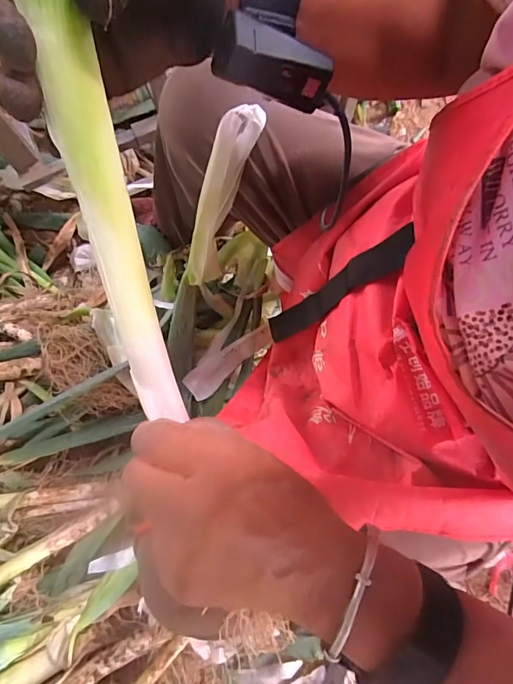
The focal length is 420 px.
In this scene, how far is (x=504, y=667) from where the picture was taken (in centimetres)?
19.2

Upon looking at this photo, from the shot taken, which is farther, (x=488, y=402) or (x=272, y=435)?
(x=272, y=435)

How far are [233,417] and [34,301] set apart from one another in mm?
419

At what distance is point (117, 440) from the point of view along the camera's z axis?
26.74 inches

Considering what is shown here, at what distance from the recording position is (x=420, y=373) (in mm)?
334

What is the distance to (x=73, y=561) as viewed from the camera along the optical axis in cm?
62.4

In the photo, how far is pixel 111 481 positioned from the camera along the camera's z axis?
652 mm

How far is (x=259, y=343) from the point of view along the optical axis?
0.610 meters

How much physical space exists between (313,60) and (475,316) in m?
0.177

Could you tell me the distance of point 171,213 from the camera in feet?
2.128

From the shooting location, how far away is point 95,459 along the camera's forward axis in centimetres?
66.8

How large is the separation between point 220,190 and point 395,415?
28.5 centimetres

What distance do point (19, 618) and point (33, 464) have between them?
8.42 inches

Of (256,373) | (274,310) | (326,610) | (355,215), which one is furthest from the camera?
(274,310)

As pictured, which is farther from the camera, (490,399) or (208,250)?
(208,250)

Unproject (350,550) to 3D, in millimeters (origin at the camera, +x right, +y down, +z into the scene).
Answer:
(47, 105, 212)

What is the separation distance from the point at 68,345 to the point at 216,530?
0.532 meters

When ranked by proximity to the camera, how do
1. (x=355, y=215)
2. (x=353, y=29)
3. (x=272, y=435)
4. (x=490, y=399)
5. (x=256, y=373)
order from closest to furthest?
(x=490, y=399) < (x=353, y=29) < (x=272, y=435) < (x=355, y=215) < (x=256, y=373)

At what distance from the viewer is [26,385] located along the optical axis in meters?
0.660

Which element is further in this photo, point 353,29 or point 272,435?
point 272,435

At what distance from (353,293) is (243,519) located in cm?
24.1

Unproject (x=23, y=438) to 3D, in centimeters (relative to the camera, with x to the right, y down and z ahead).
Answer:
(-36.9, 15.3, 66.5)

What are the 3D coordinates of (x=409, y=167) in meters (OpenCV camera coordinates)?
(0.147, -0.168, 0.403)
